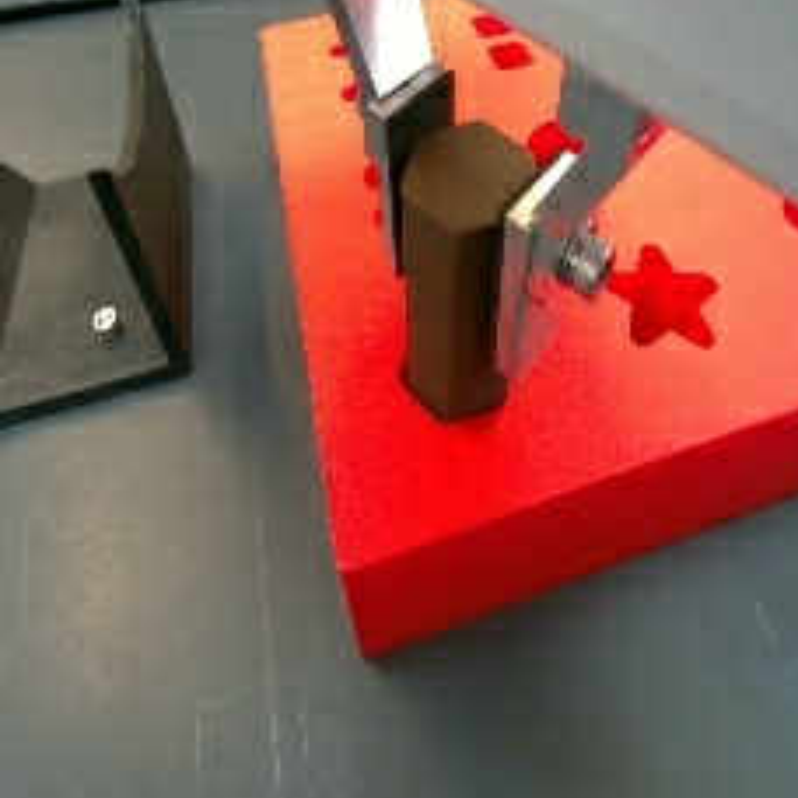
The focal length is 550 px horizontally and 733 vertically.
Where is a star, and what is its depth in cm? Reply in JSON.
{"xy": [659, 299], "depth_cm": 17.5}
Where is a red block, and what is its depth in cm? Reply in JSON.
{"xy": [726, 372], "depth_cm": 16.1}
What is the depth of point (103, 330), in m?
0.224
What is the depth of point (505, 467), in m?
0.146
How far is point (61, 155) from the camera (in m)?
0.305
